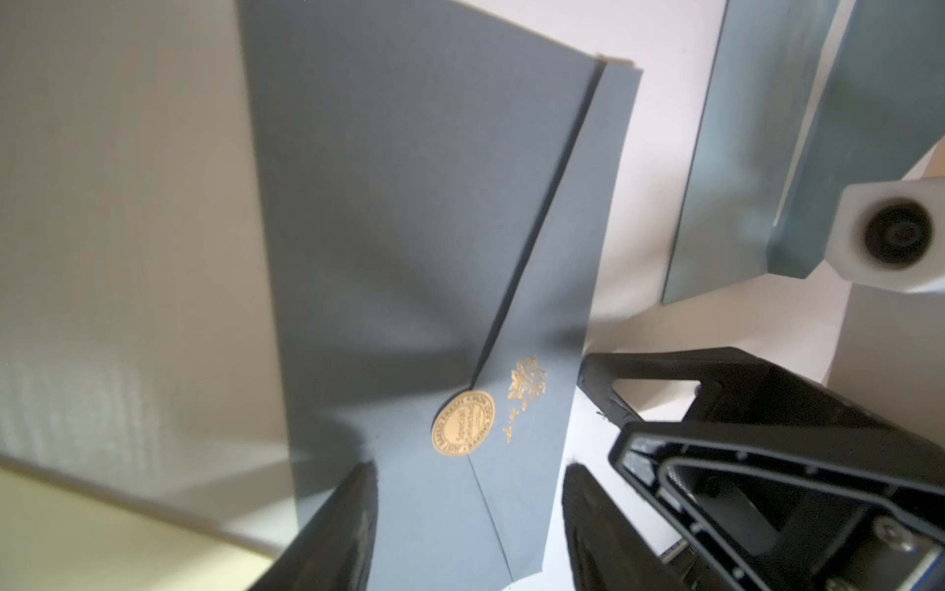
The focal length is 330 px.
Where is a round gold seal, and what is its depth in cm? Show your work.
Pixel: (464, 421)
Opposite edges: (437, 450), (491, 397)
Size in the image = √((491 − 437)² + (450 − 397)²) = 76 px
Physical size ≈ 2.6 cm
Depth = focal length × physical size ÷ size in the image = 330 × 2.6 ÷ 76 = 11.3 cm
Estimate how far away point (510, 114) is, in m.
0.09
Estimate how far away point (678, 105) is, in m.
0.12
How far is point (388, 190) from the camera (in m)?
0.08
